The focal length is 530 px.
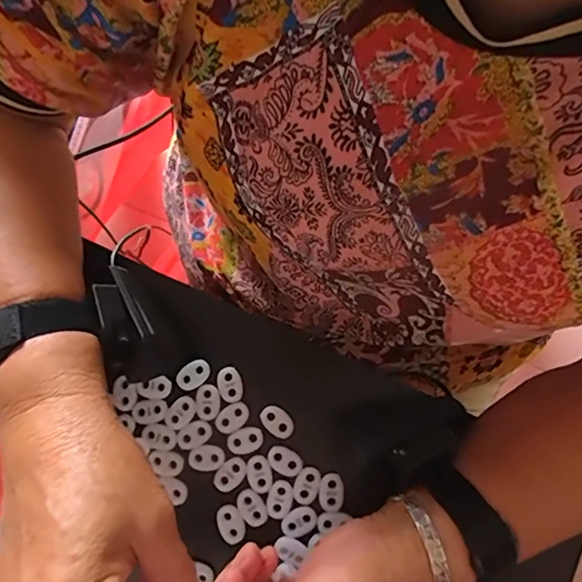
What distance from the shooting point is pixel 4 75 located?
0.866 ft

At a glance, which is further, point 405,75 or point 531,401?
point 531,401

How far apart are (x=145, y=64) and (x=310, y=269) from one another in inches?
5.86

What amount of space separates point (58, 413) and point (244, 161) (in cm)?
14.5

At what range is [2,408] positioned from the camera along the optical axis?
0.239m

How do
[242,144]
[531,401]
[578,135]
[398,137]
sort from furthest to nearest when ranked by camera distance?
[531,401] > [242,144] > [398,137] > [578,135]

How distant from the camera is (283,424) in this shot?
1.104 feet

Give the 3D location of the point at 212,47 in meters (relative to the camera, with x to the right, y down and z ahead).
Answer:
(-0.034, -0.105, 0.227)

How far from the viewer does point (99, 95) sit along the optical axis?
0.987ft

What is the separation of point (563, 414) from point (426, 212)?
156 millimetres

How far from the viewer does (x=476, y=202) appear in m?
0.234

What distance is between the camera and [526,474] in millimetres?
277

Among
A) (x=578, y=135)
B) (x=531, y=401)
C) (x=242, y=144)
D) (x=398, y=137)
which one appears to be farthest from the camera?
(x=531, y=401)

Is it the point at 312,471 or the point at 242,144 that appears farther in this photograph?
the point at 312,471

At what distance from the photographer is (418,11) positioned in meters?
0.194

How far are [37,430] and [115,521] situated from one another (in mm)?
53

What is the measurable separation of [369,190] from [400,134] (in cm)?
2.8

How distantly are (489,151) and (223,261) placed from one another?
0.232m

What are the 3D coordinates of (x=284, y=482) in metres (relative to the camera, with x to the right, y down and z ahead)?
(-0.004, 0.120, 0.329)

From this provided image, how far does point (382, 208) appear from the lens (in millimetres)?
250

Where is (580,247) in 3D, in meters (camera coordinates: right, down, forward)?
(0.128, -0.019, 0.234)

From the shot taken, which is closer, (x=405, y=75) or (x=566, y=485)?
(x=405, y=75)

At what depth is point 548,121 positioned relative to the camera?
206 mm
